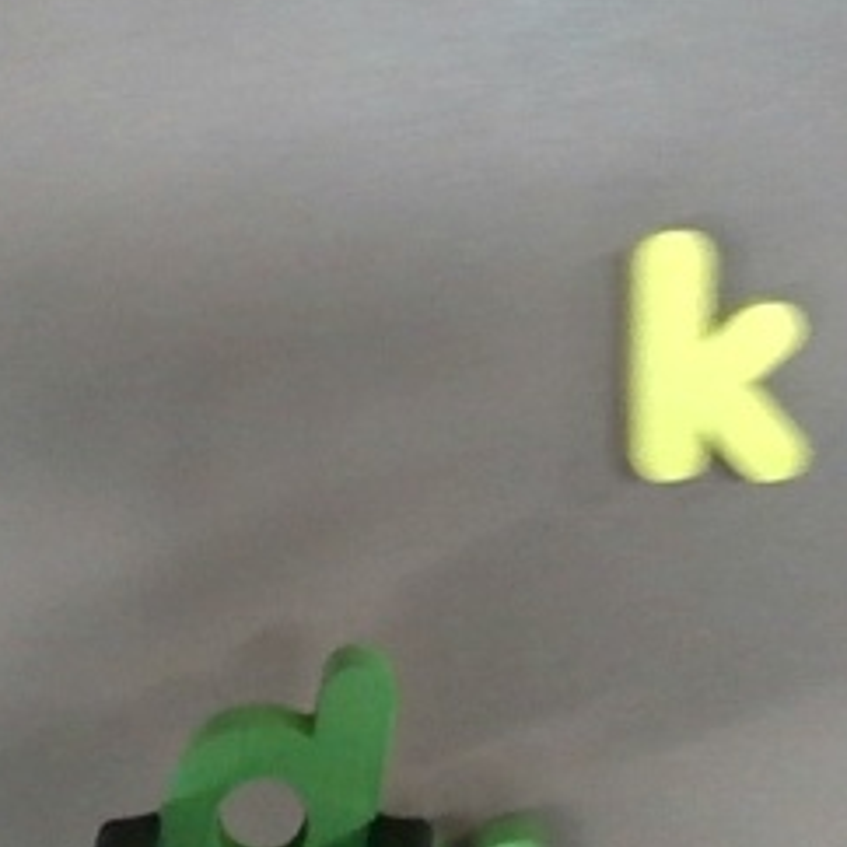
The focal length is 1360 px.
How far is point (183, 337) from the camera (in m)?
0.183
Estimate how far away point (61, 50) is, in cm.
17.6
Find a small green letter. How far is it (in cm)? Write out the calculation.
Position in the image: (327, 757)
Endpoints: (181, 762), (378, 795)
Apparent span = sqrt((378 - 181)^2 + (795 - 762)^2) = 200 px
Real span: about 2.2 cm
Depth = focal length * real span / apparent span = 1360 * 2.2 / 200 = 15.0 cm
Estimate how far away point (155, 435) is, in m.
0.185
